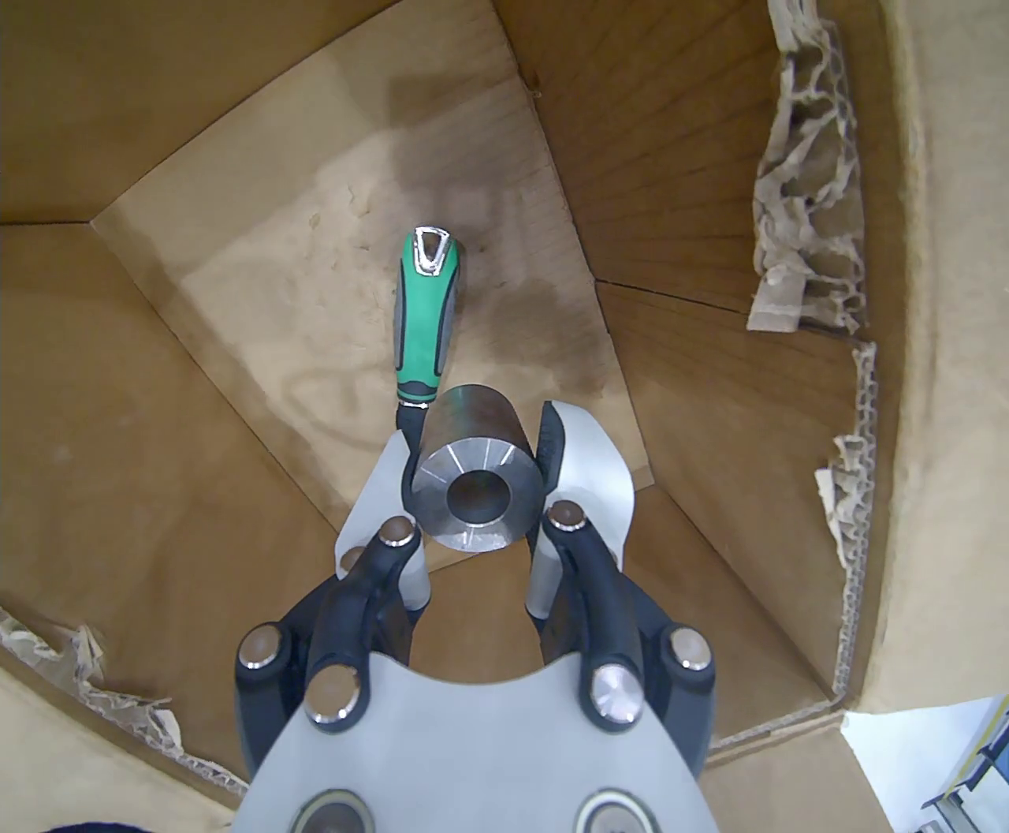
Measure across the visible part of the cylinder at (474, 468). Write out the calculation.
Real span ≈ 3.1 cm
Endpoints: (416, 468), (538, 468)
Apparent span = 538 - 416 = 122 px
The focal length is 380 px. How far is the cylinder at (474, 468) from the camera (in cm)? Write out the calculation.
Distance from the camera = focal length × real span / apparent span = 380 × 3.1 / 122 = 9.7 cm
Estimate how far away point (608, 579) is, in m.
0.07
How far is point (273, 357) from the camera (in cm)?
21.6
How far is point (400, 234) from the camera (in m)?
0.19
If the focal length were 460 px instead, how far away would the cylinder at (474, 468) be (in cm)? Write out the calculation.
Distance from the camera = focal length × real span / apparent span = 460 × 3.1 / 122 = 11.7 cm
